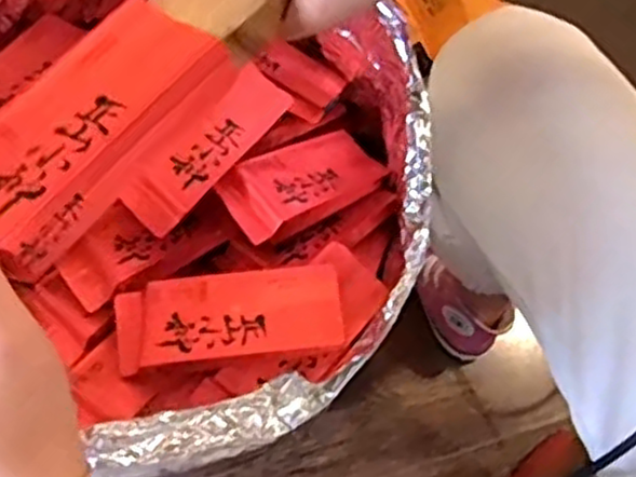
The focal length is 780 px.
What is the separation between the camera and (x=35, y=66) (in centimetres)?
54.1

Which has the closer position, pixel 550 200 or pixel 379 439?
pixel 550 200

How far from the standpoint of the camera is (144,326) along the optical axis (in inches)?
18.57

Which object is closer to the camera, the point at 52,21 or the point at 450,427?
the point at 52,21

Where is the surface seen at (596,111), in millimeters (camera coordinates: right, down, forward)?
(162, -74, 455)

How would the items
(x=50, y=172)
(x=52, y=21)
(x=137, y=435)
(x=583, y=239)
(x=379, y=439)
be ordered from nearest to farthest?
(x=50, y=172), (x=137, y=435), (x=583, y=239), (x=52, y=21), (x=379, y=439)

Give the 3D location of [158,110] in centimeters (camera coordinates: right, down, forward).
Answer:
(-6.4, -5.1, 31.1)

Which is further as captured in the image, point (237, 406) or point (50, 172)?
point (237, 406)

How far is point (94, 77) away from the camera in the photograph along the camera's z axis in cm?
31.8

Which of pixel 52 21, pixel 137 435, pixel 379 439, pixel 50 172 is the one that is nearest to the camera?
pixel 50 172

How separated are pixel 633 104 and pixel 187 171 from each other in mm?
275

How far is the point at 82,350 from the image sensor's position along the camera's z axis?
48.7cm

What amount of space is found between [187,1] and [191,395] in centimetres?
26.3

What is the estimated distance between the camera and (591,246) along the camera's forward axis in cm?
46.1

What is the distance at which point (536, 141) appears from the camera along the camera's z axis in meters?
0.462

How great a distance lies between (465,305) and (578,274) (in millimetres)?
319

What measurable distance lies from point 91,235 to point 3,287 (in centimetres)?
22.3

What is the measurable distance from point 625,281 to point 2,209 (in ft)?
1.131

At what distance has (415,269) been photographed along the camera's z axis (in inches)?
16.18

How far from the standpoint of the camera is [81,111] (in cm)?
30.9

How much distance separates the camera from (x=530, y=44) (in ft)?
1.518

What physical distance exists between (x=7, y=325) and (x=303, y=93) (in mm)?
332

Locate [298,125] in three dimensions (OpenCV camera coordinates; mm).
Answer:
(-15, -85, 583)
